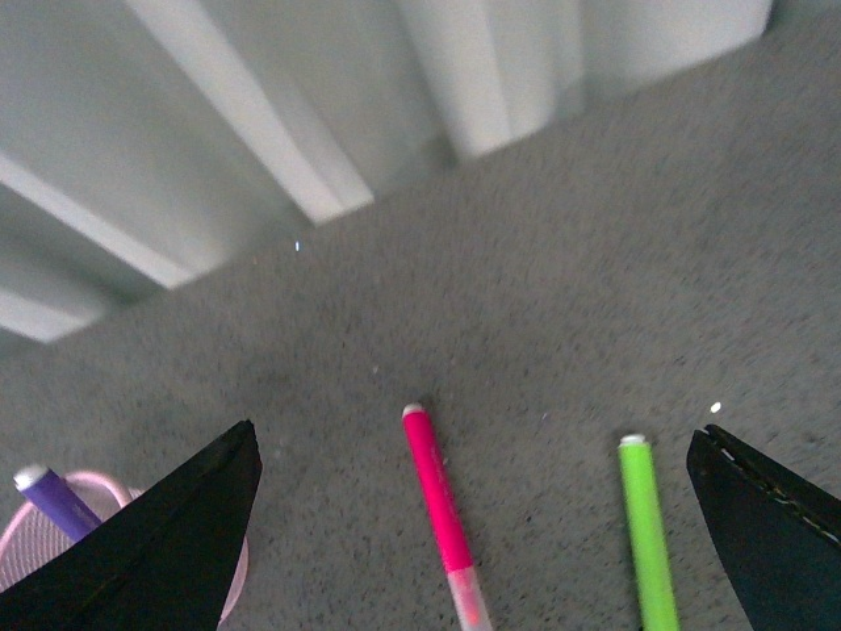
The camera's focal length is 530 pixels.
Input: To check whether a tray fits between them, you run a ruler from the purple pen at (42, 487) toward the pink pen at (448, 531). Which way in the picture does it point, left or right?
Output: right
Input: Sorting the image centre and the purple pen at (42, 487) by x ascending, which comes first, the object or the centre?
Output: the object
